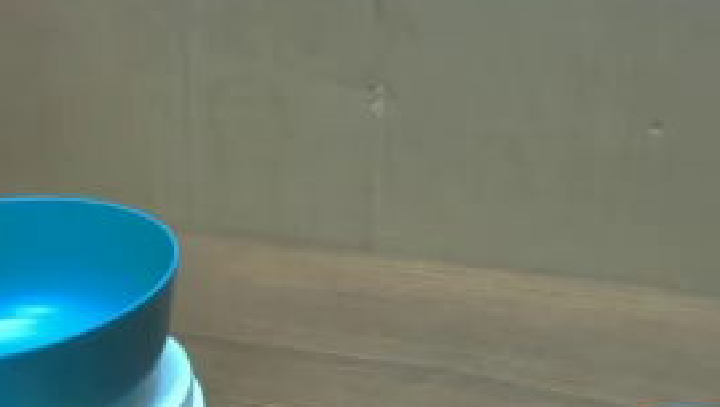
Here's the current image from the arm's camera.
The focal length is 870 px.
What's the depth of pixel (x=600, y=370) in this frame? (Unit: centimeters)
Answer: about 49.8cm
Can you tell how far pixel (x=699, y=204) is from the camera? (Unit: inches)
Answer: about 22.7in
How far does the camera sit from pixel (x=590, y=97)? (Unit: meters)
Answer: about 0.578m
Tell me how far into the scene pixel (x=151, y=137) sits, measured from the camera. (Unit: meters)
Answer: about 0.685m
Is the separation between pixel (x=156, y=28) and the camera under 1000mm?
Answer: yes
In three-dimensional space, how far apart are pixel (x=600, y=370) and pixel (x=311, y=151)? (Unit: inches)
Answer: about 10.5in
